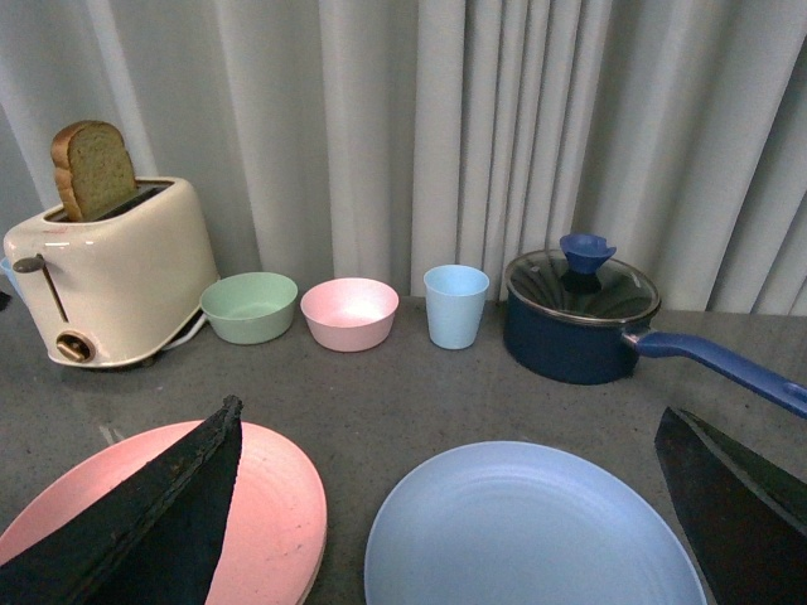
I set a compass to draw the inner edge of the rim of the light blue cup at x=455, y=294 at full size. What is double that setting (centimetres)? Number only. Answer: 7
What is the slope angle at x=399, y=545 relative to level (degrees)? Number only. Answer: 35
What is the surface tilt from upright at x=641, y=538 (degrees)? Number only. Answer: 57
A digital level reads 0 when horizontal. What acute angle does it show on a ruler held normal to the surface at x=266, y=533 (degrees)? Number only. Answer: 86
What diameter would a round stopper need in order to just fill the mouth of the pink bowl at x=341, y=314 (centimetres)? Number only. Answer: 10
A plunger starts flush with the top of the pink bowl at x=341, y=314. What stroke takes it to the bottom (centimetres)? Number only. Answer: 4
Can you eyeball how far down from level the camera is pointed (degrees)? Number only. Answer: 30
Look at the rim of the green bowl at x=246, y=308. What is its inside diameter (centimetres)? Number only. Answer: 11
